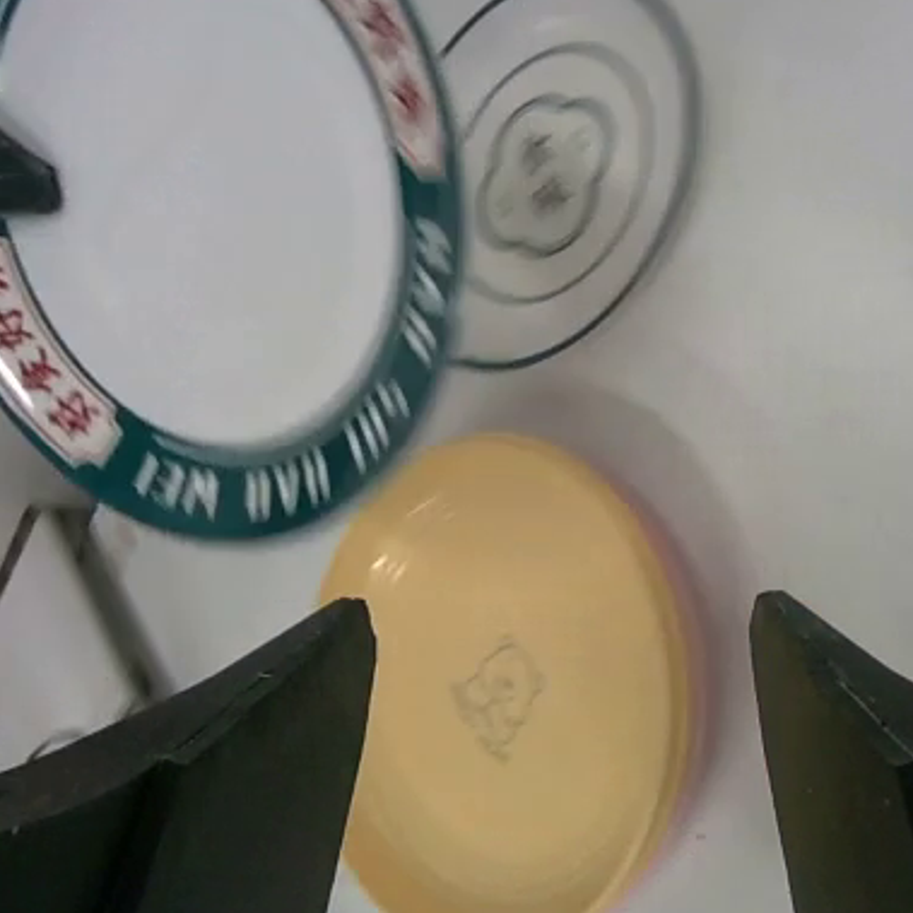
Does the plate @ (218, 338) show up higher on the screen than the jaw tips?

yes

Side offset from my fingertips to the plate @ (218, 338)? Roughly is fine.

left: 9 centimetres

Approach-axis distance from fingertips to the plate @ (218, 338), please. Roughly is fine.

approximately 11 centimetres

